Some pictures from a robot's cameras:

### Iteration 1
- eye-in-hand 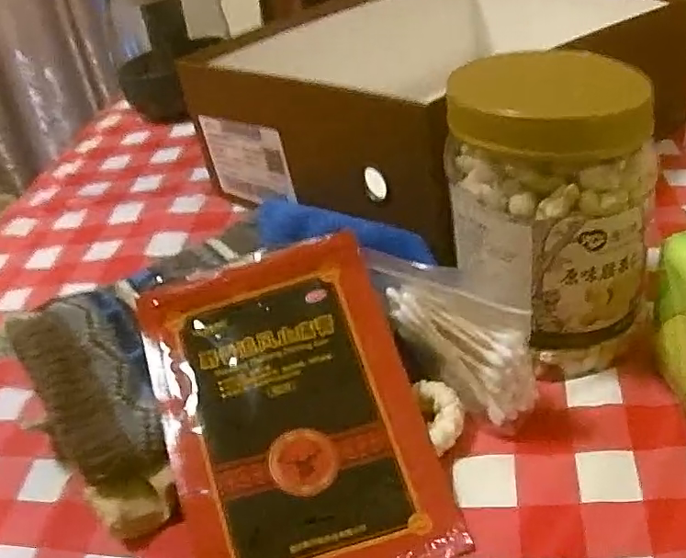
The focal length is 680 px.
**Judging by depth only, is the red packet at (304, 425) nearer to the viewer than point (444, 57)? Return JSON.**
{"result": true}


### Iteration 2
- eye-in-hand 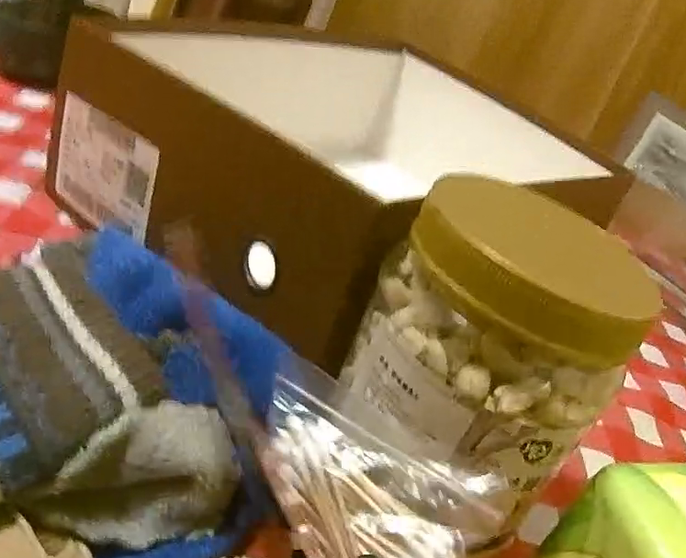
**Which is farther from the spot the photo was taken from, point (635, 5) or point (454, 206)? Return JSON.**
{"result": "point (635, 5)"}


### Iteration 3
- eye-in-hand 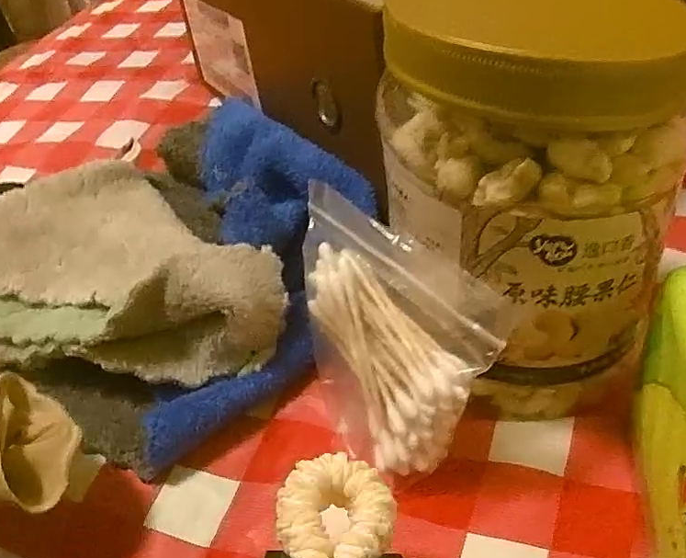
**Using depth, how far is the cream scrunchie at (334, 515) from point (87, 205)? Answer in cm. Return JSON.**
{"result_cm": 20}

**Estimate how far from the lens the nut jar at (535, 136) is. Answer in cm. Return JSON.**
{"result_cm": 17}

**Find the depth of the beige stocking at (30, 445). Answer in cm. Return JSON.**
{"result_cm": 19}


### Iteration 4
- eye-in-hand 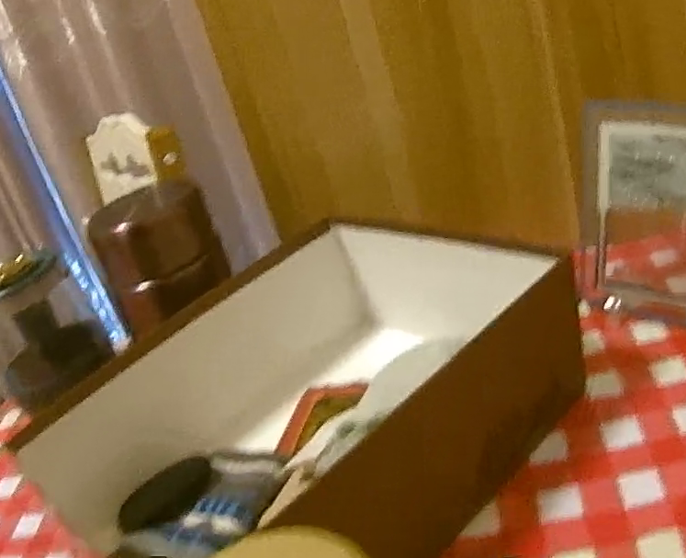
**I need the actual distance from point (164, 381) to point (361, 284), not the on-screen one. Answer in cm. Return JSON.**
{"result_cm": 21}


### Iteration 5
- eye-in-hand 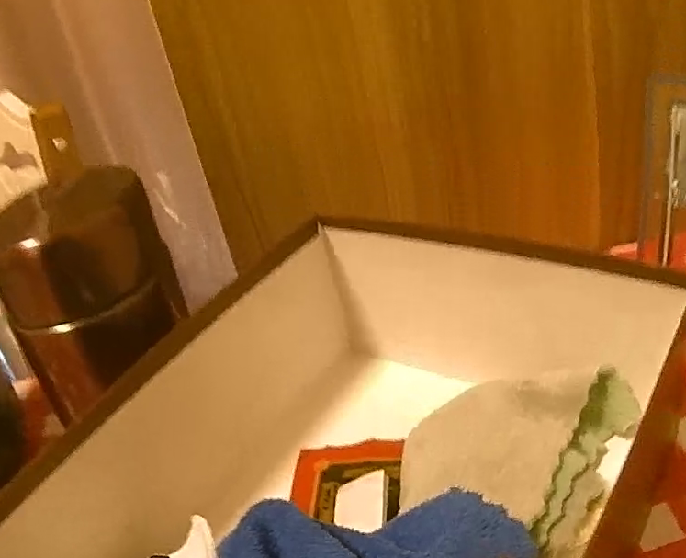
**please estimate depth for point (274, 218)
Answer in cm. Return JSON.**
{"result_cm": 52}

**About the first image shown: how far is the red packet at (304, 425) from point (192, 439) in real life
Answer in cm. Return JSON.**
{"result_cm": 5}

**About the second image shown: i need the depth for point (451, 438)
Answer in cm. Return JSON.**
{"result_cm": 22}

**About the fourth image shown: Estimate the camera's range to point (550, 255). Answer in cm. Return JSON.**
{"result_cm": 45}

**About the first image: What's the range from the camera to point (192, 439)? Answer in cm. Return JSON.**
{"result_cm": 28}

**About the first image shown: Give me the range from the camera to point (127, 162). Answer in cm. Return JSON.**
{"result_cm": 63}

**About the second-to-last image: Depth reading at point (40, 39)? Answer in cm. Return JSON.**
{"result_cm": 146}

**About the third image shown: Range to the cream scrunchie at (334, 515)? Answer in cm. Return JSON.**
{"result_cm": 15}

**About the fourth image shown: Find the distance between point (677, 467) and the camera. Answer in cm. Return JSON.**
{"result_cm": 39}

